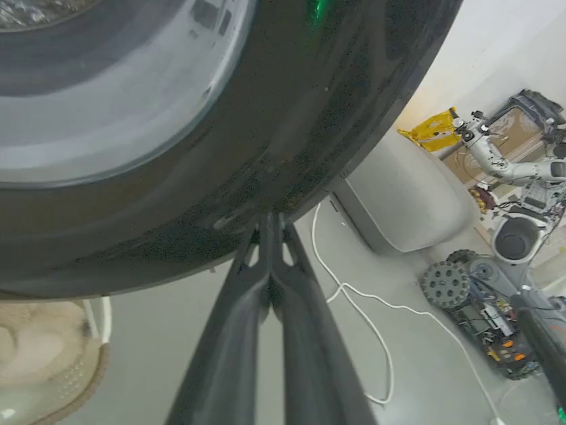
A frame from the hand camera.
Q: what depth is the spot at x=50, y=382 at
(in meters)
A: around 0.364 meters
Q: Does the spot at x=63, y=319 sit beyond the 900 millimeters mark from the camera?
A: no
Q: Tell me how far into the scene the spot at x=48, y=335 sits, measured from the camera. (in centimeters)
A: around 36.8 centimeters
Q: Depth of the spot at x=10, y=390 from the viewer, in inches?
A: around 13.8 inches
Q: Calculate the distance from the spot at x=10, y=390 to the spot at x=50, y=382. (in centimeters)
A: around 4.0 centimeters
